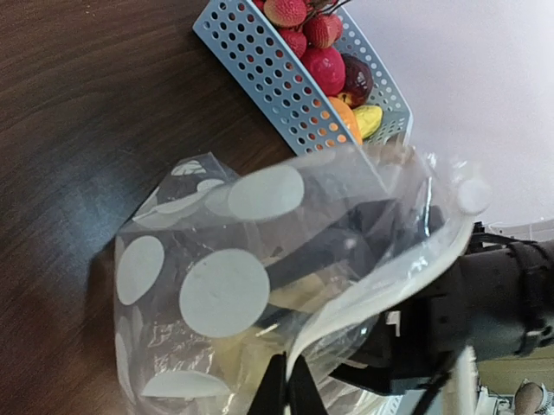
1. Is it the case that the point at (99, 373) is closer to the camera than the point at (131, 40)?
yes
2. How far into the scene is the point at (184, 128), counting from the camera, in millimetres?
about 243 millimetres
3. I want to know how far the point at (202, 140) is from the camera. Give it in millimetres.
about 255 millimetres
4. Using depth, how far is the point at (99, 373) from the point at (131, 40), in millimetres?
about 283 millimetres
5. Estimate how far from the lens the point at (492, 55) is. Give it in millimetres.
about 422 millimetres
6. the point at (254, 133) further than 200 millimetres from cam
yes
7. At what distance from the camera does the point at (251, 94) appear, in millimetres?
about 294 millimetres
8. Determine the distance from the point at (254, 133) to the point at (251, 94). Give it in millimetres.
about 44 millimetres
